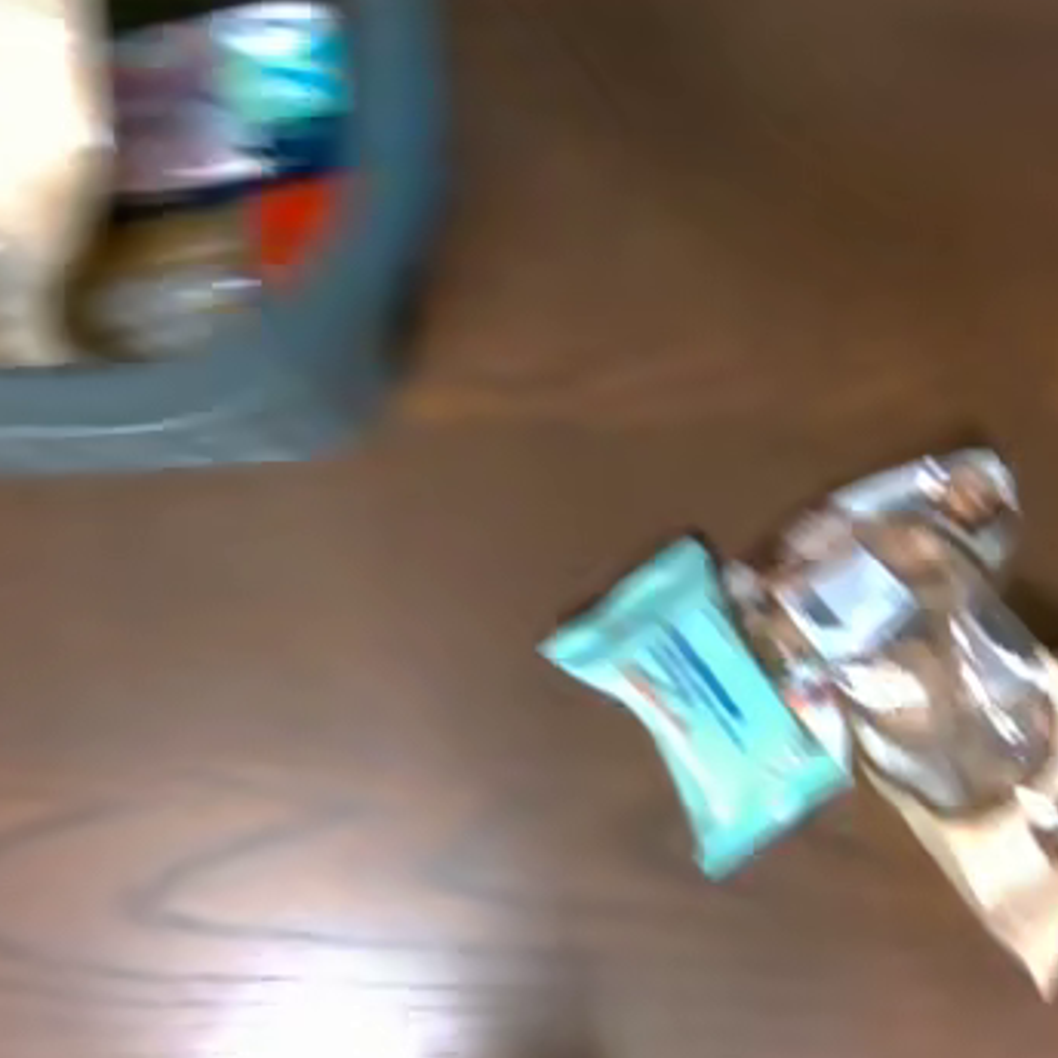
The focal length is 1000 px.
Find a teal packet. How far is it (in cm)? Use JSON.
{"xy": [650, 647], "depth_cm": 44.8}
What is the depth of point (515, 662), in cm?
48.0
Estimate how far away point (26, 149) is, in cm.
35.9
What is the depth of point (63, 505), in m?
0.488
